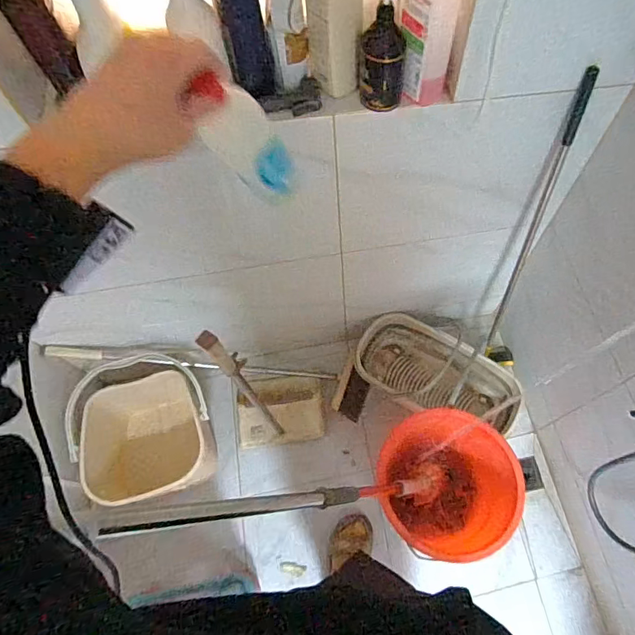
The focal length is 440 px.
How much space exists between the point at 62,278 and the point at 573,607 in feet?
4.885

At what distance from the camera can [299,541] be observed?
4.322 ft

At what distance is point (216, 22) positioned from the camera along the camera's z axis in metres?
0.652

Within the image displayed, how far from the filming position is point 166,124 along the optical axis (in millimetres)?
359

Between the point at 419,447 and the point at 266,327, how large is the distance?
59.2cm

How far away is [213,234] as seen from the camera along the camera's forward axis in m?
1.304

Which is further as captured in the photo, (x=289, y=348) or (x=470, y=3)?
(x=289, y=348)

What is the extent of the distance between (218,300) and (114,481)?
63.5 centimetres

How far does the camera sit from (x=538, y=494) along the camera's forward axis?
130.3cm

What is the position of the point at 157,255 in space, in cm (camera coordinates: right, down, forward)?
(-41.9, -16.8, 129.0)

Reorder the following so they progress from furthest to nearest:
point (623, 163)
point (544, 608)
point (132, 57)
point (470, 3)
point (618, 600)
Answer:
point (544, 608), point (618, 600), point (623, 163), point (470, 3), point (132, 57)

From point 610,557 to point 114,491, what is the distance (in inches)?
56.11

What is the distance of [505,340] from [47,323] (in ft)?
4.427

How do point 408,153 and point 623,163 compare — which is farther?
point 408,153

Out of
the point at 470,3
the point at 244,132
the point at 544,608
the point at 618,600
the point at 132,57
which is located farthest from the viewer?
the point at 544,608

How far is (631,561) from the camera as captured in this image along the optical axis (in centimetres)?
96.6

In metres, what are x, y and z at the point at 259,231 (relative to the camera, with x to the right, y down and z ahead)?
(-0.156, -0.248, 1.317)

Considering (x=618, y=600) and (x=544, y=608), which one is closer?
(x=618, y=600)

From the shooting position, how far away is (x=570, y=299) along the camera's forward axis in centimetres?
108.0

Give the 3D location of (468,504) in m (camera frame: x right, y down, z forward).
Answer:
(0.437, 0.536, 1.217)

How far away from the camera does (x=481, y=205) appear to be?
1167mm

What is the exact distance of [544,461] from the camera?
1.332m

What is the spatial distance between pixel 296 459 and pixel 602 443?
34.95 inches
